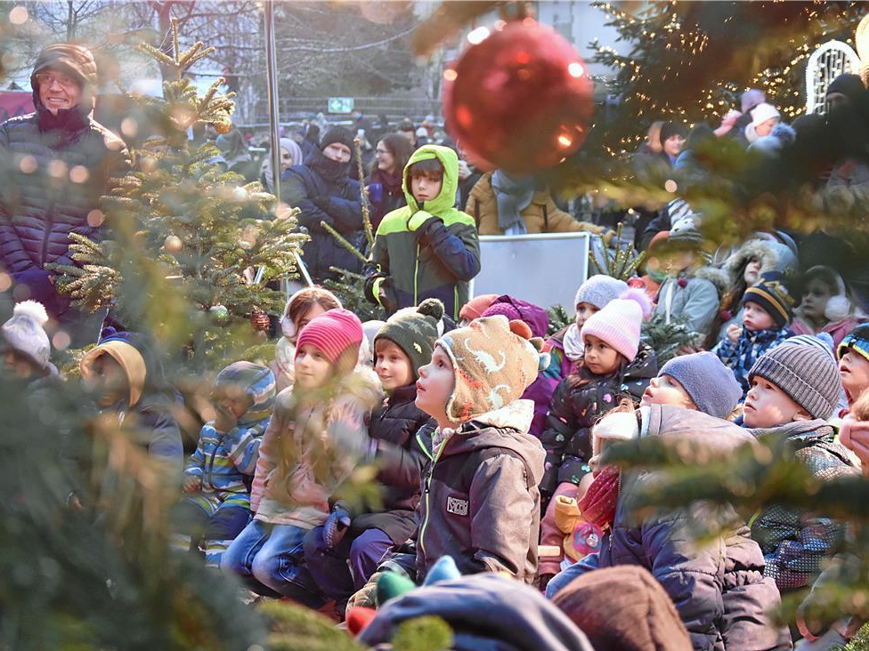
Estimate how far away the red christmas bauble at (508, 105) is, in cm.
91.2
